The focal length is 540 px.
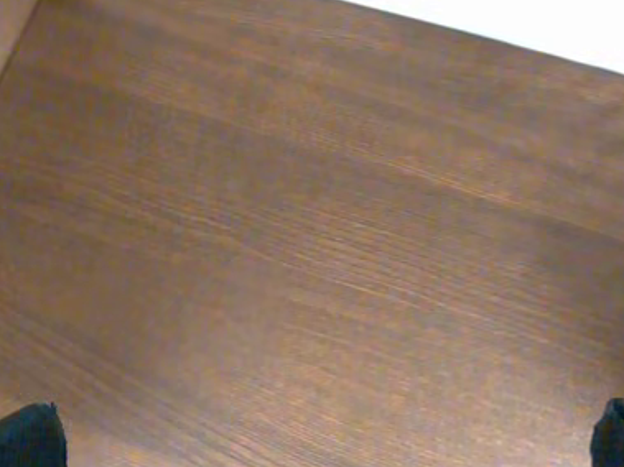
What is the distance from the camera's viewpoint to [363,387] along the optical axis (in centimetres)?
41.4

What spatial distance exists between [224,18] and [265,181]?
6.55 inches

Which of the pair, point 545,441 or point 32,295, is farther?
point 32,295

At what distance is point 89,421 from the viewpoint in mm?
426

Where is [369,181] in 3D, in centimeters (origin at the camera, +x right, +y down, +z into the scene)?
(4.9, -4.4, 45.4)

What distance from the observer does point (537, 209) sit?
43.5 cm

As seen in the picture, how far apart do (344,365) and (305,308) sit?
55mm

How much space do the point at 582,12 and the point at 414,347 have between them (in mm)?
297

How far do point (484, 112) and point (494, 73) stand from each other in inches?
1.56

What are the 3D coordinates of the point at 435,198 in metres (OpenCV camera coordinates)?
(0.104, -0.030, 0.445)

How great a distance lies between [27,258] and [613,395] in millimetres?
489

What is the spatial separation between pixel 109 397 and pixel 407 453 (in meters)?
0.238

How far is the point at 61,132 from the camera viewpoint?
1.607 ft

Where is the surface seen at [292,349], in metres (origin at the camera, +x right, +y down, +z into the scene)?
(-0.015, 0.092, 0.426)

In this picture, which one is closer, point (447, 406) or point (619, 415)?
point (619, 415)

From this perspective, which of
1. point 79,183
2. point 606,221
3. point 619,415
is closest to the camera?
point 619,415

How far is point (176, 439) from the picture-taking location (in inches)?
16.41

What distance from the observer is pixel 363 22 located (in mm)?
491

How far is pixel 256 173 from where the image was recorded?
1.524 ft

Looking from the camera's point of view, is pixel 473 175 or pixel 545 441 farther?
pixel 473 175

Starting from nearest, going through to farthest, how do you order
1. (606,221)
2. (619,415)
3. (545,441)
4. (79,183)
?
(619,415) < (545,441) < (606,221) < (79,183)

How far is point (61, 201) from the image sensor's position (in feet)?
1.555

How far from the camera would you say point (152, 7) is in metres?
0.513
